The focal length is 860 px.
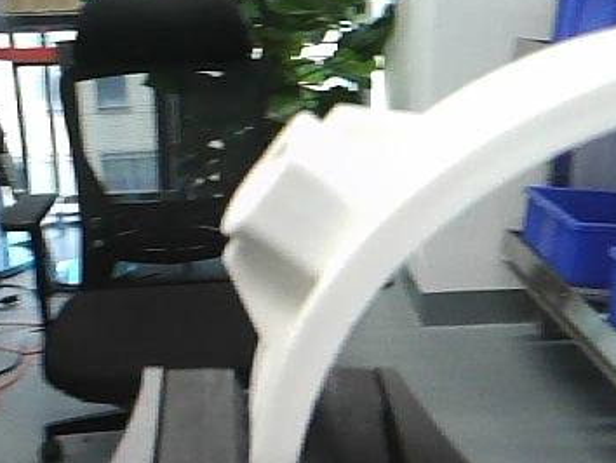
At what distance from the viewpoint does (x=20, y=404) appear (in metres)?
2.211

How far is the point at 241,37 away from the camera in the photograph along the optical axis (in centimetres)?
194.6

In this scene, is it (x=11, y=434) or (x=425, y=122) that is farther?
(x=11, y=434)

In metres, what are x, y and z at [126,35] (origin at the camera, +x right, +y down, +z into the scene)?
(-0.403, -0.434, 1.907)

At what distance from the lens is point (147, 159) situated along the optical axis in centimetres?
199.4

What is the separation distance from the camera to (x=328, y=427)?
93 mm

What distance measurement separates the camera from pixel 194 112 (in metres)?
1.975

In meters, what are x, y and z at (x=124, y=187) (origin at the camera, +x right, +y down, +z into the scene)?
(-0.425, -0.103, 2.005)

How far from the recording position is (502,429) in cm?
210.0

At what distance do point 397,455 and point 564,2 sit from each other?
1951 millimetres

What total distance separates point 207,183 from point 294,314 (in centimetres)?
194.6

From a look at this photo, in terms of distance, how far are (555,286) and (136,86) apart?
1075mm

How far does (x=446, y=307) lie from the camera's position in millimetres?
2562

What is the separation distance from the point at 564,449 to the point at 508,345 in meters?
0.499

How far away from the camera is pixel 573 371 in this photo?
2349 millimetres

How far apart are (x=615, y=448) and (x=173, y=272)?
107.4 centimetres

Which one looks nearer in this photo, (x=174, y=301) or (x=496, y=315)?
(x=174, y=301)

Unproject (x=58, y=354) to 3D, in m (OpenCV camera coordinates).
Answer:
(-0.473, 0.233, 1.649)

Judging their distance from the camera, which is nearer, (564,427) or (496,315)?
(564,427)

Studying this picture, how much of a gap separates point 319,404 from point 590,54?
0.045m

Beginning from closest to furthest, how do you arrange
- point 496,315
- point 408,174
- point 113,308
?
1. point 408,174
2. point 113,308
3. point 496,315

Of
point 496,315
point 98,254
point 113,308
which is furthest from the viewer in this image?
point 496,315

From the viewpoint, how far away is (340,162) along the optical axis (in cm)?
8.9
